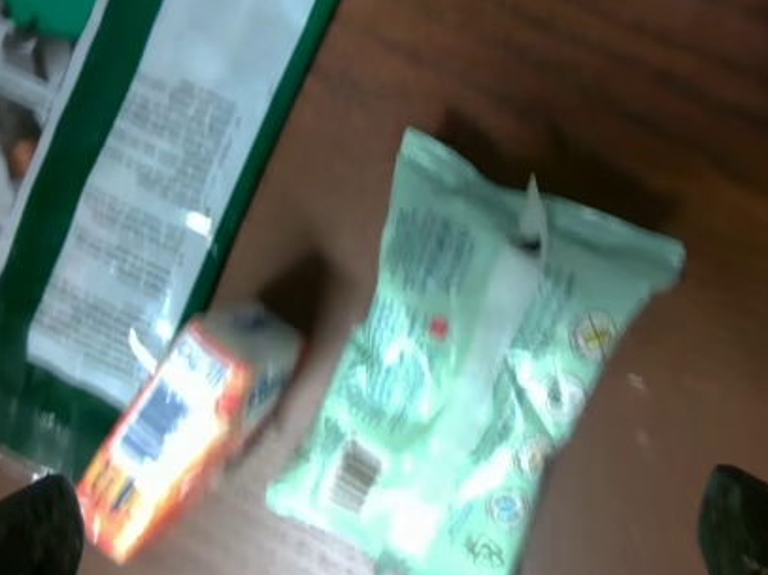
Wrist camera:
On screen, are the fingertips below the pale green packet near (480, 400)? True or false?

true

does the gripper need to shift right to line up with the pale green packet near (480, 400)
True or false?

true

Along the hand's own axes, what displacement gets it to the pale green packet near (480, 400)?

right 2.8 cm, then down 2.6 cm, then forward 7.5 cm

